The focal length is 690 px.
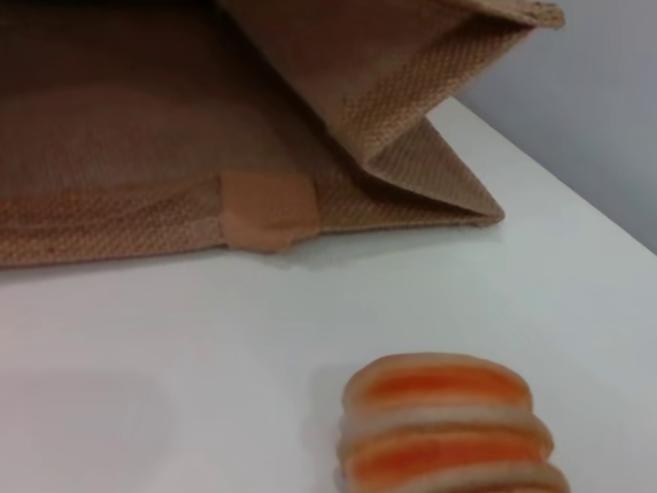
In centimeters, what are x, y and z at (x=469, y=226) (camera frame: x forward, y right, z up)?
(36.5, 7.4, 1.0)

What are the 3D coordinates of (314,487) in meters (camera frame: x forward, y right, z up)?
(0.241, -0.005, -0.084)

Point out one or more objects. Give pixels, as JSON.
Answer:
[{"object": "bread", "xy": [446, 444]}]

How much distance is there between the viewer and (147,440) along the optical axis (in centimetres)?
24.2

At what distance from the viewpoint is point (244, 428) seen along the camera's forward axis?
253 mm

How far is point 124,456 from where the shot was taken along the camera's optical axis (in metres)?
0.24

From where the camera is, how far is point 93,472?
23.0 centimetres

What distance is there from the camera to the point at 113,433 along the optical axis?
24.1 cm

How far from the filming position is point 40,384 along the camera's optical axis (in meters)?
0.25

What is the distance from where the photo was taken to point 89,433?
0.24 m

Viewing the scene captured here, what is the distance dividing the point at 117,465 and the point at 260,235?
122mm

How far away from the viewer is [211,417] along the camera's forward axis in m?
0.25
